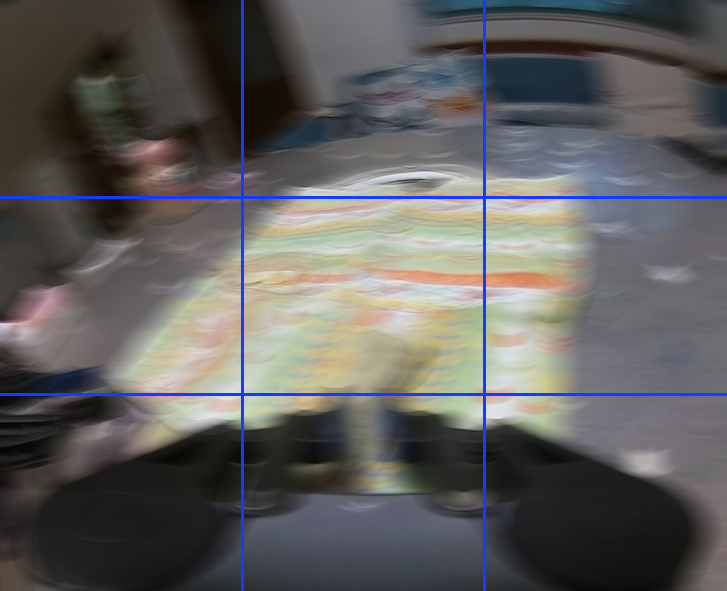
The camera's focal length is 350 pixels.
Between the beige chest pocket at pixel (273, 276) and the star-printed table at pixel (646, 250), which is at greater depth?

beige chest pocket

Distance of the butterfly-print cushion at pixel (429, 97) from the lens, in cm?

140.9

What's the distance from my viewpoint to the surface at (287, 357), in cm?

19.2

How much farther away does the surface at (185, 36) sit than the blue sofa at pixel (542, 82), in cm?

53.9

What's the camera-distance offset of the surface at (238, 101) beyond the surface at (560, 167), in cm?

202.6

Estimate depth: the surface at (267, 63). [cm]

211.3

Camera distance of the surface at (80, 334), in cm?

34.7

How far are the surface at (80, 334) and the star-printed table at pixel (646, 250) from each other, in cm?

60.9

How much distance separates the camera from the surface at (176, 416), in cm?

17.6

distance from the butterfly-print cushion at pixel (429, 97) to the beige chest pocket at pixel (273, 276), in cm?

147.4

